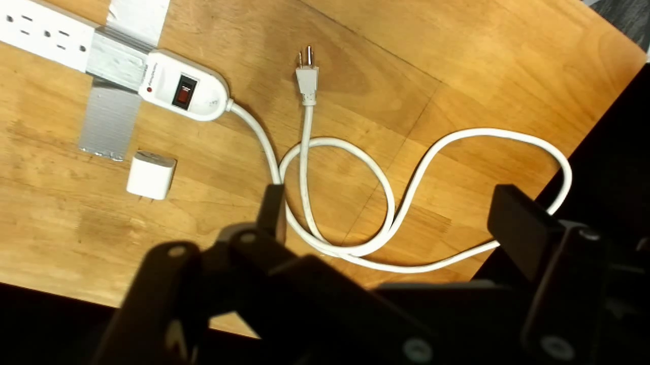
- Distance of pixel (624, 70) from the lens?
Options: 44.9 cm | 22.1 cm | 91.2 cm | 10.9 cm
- 44.9 cm
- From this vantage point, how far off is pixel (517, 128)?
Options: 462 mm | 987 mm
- 462 mm
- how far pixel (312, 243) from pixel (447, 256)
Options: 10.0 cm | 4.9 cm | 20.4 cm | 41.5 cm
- 20.4 cm
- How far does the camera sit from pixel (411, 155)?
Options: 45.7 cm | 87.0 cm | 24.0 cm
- 45.7 cm
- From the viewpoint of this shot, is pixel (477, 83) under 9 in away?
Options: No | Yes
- No
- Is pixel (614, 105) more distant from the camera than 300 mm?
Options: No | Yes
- Yes
